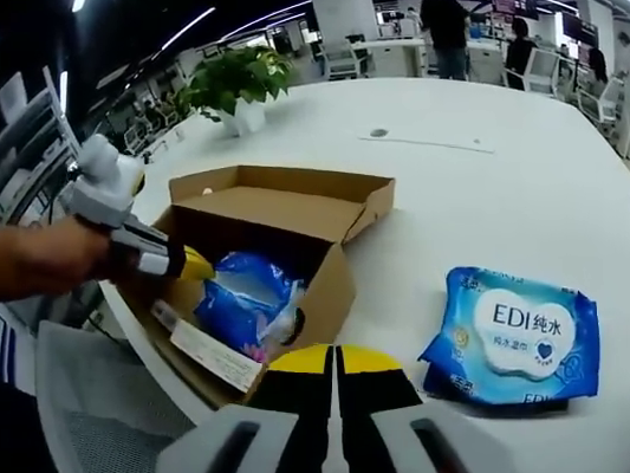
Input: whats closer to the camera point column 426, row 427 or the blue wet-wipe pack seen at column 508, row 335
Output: Point column 426, row 427 is nearer.
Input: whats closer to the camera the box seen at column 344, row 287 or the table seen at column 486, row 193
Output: The box is nearer.
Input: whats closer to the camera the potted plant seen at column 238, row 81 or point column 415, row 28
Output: The potted plant seen at column 238, row 81 is nearer.
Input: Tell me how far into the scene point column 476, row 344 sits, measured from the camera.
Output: Roughly 15.2 centimetres.
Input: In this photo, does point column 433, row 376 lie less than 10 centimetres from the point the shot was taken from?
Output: no
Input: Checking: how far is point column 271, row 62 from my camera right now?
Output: 61.8 centimetres, roughly.
